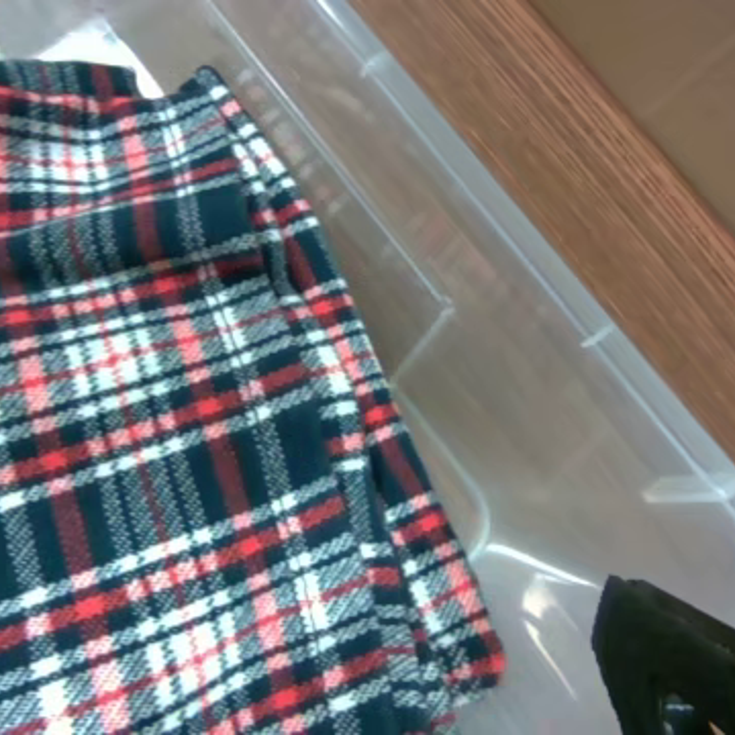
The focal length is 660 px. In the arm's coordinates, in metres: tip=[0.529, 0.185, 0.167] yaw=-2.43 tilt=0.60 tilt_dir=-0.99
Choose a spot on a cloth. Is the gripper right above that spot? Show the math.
Cloth: pixel (15, 368)
Where the gripper would land: (267, 549)
Error right in the picture ≈ -0.064 m
Error up in the picture ≈ 0.044 m
Picture right, in the arm's axes = (cos(yaw), sin(yaw)) = (cos(-2.43), sin(-2.43)) = (-0.757, -0.653)
Picture up, in the arm's axes = (-sin(yaw), cos(yaw)) = (0.653, -0.757)
Move = error right * picture right + error up * picture up = -0.064 * (-0.757, -0.653) + 0.044 * (0.653, -0.757) = (0.077, 0.008) m
Target = tip + move = (0.529, 0.185) + (0.077, 0.008) = (0.606, 0.193) m
Distance to move = sqrt(0.077^2 + 0.008^2) = 0.077 m
Lined up (within 0.02 m)? 0.077 >= 0.02, so no
